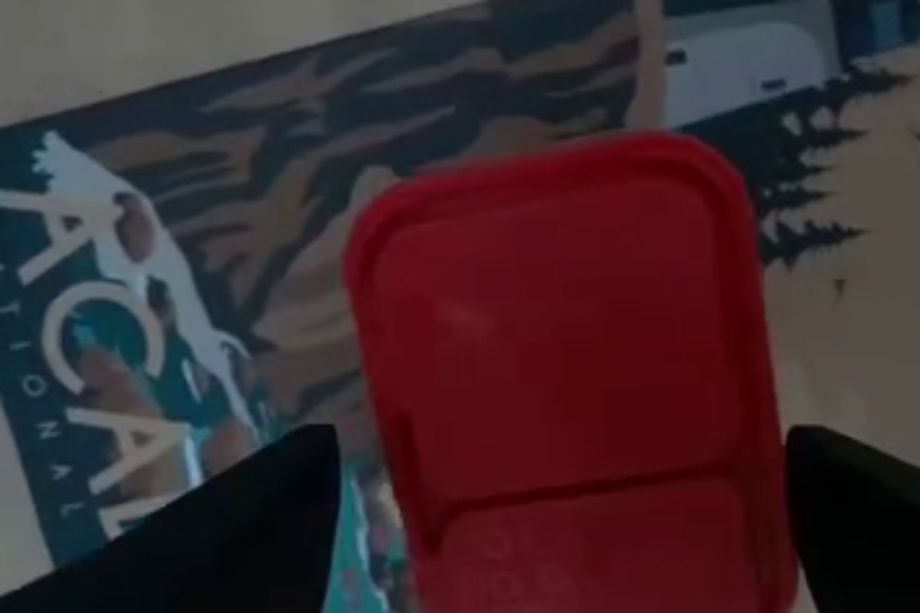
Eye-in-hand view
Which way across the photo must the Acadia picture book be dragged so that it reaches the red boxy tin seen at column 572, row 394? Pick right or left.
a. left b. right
b

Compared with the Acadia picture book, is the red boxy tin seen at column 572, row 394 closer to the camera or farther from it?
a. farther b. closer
b

